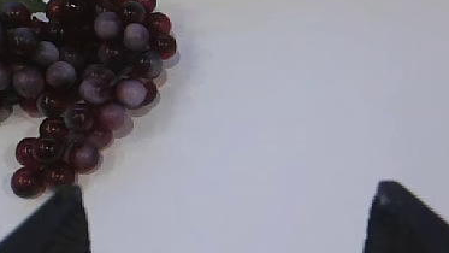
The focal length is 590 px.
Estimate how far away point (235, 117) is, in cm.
40.2
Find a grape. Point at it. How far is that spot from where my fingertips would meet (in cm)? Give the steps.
Where the fingertips would meet: pixel (225, 200), depth ≈ 12.1 cm
Grape: pixel (27, 81), depth ≈ 36.8 cm
Forward = object depth − fingertip depth = 36.8 − 12.1 = 24.7 cm
Right of the fingertips ≈ -12.5 cm
Down from the fingertips ≈ -2.2 cm
Total distance = √(forward² + right² + down²) = √(24.7² + (-12.5)² + (-2.2)²) = 27.8 cm
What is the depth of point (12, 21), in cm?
37.9
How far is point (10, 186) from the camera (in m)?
0.357
